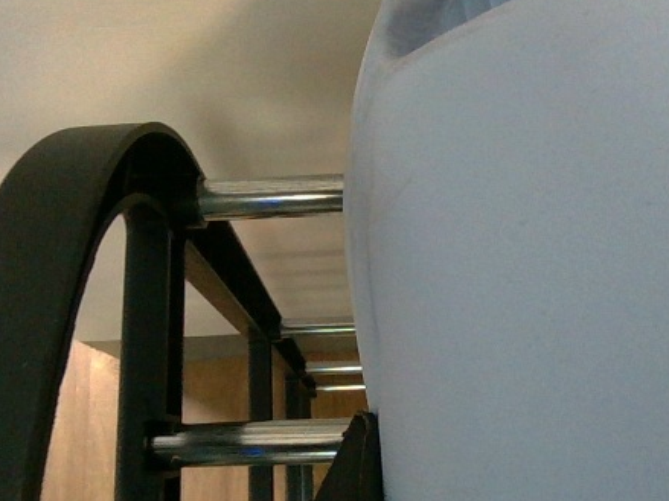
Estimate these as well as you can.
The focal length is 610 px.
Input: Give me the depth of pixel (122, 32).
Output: 0.162m
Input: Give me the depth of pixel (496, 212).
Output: 0.070m
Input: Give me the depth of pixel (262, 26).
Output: 0.162m
